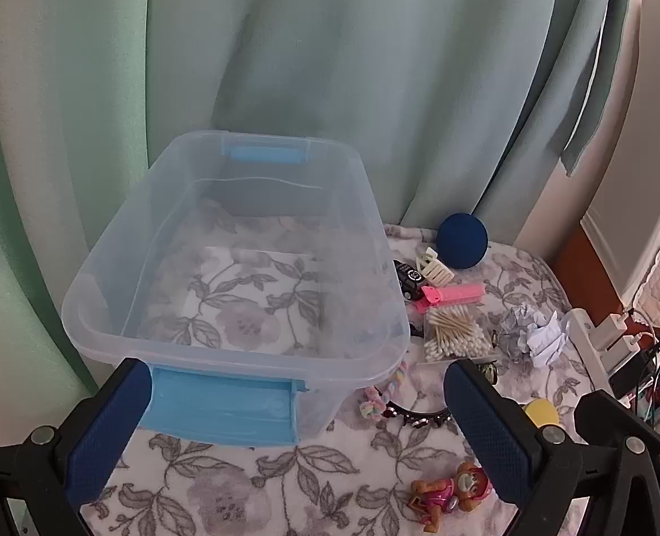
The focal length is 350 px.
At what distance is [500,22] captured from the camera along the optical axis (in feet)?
1.014

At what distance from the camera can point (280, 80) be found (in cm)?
40.1

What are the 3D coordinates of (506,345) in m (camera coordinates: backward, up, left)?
(-0.435, -0.109, -0.250)

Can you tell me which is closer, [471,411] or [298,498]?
[471,411]

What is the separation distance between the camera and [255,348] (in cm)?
38.0

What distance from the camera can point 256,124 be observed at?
44.3 cm

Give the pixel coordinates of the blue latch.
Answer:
[221, 404]

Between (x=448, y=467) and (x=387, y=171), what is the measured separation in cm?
39.1

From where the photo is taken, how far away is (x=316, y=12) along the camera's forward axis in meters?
0.338

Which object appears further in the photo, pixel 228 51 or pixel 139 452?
pixel 228 51

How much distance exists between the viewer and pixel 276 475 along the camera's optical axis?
0.279m

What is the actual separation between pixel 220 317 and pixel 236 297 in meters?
0.038

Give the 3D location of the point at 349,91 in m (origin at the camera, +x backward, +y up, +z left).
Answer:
(-0.407, 0.226, -0.029)

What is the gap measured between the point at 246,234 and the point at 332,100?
0.765ft

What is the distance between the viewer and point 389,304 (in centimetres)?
24.6

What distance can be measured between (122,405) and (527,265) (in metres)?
0.663

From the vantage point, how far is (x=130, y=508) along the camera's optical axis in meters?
0.220

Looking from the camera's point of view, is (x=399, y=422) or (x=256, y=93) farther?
(x=256, y=93)
